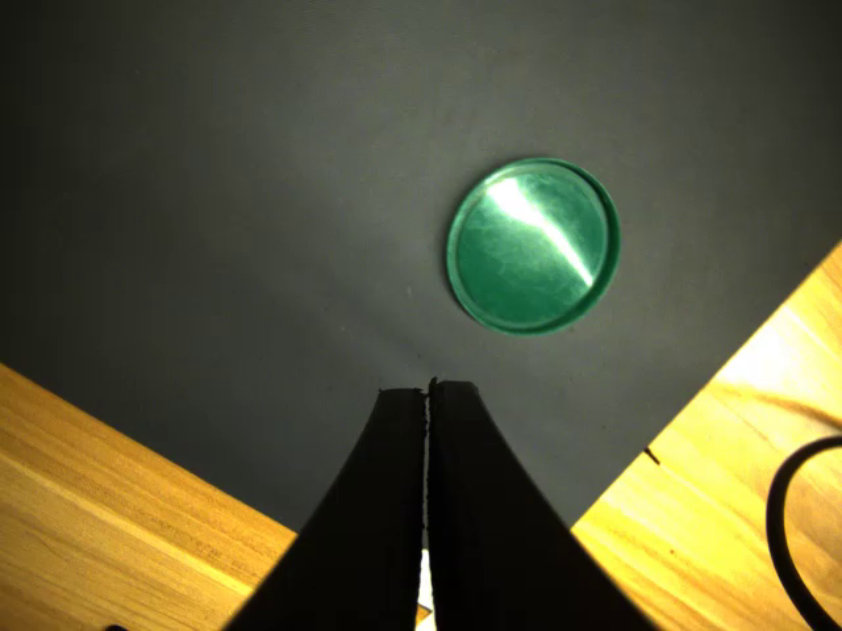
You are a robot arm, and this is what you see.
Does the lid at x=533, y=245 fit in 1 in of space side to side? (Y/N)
N
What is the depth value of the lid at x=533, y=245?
Roughly 331 mm from the viewpoint.
